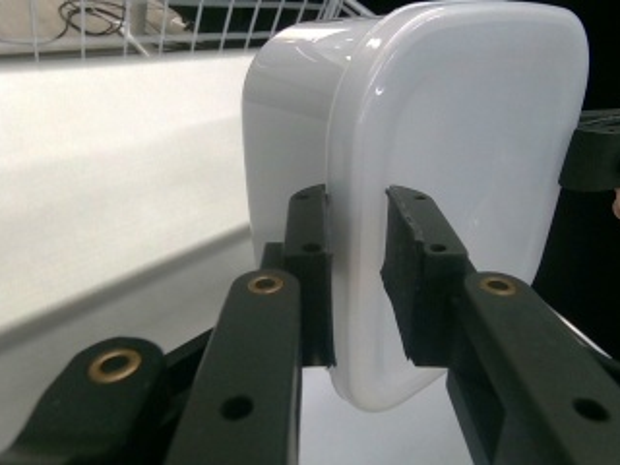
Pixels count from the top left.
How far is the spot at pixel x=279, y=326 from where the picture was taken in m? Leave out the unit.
0.063
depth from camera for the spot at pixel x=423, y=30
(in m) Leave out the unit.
0.112
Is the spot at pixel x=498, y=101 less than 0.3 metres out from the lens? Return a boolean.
true
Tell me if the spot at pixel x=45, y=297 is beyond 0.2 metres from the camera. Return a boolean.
true
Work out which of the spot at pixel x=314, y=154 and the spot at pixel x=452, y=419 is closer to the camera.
spot at pixel x=314, y=154
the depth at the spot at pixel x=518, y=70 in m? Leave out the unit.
0.151
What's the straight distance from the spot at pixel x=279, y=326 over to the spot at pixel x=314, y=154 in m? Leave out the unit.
0.086
